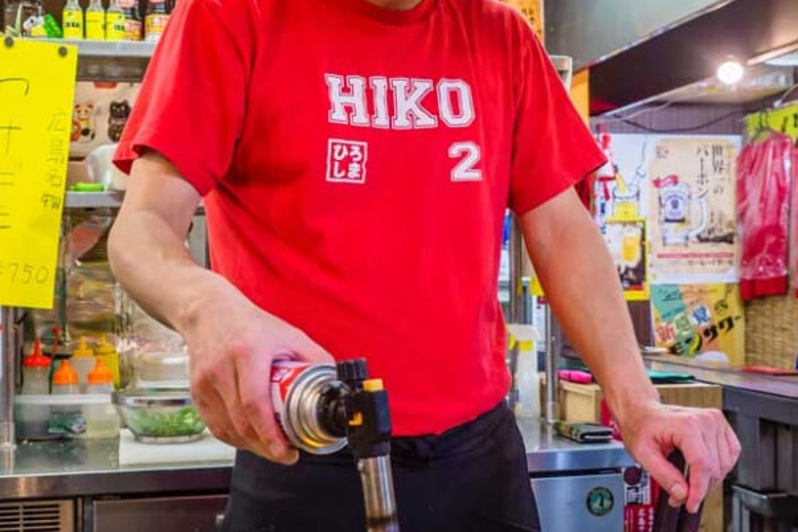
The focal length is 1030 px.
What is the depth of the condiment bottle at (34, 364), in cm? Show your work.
Endpoints: (36, 339), (36, 395)
Real span ≈ 17.3 cm
Span in pixels = 395 − 339 = 56 px
Depth = focal length × real span / span in pixels = 1030 × 17.3 / 56 = 318.2 cm
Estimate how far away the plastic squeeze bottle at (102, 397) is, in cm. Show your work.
Endpoints: (102, 356), (102, 438)
Real span ≈ 25.0 cm
Span in pixels = 438 − 356 = 82 px
Depth = focal length × real span / span in pixels = 1030 × 25.0 / 82 = 314.0 cm
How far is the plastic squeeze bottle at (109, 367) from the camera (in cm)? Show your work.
Endpoints: (104, 338), (105, 384)
Real span ≈ 15.2 cm
Span in pixels = √((105 − 104)² + (384 − 338)²) = 46 px
Depth = focal length × real span / span in pixels = 1030 × 15.2 / 46 = 340.3 cm
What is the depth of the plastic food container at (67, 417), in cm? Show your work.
Endpoints: (15, 418), (119, 416)
Real span ≈ 31.4 cm
Span in pixels = √((119 − 15)² + (418 − 416)²) = 104 px
Depth = focal length × real span / span in pixels = 1030 × 31.4 / 104 = 311.0 cm
